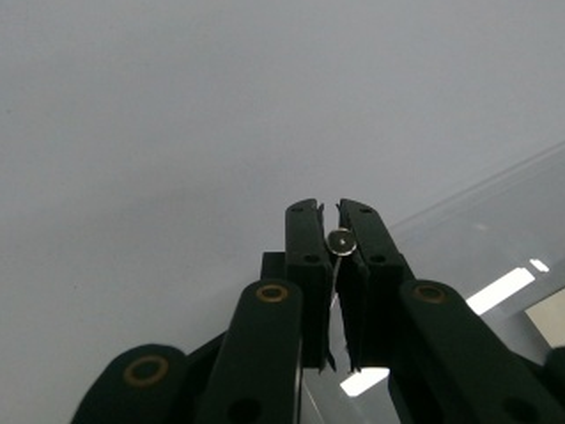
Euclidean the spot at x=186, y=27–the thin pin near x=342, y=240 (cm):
13.3
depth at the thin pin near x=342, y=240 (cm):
8.9
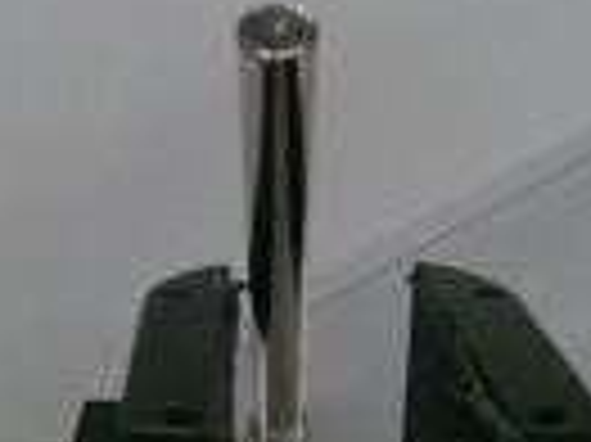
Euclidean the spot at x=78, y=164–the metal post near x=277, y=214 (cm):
8.5
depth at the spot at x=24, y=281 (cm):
14.4
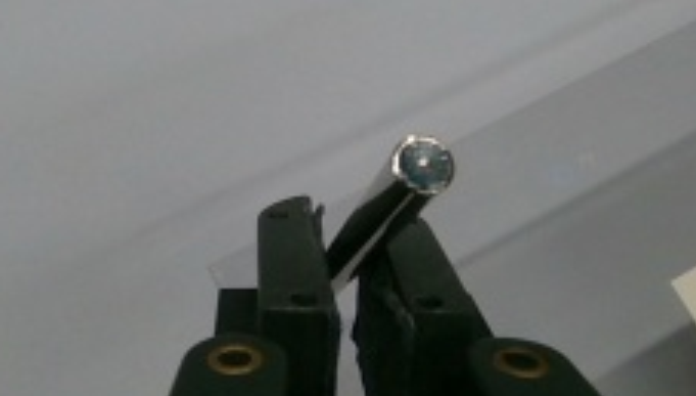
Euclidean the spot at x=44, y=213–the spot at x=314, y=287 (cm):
12.9
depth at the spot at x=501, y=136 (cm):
22.3
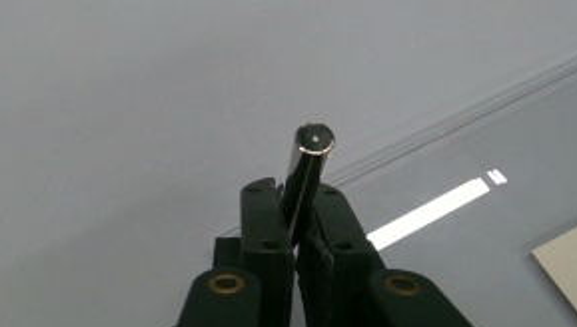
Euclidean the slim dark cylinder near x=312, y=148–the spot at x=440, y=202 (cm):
8.3
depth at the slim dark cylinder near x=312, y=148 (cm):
7.6
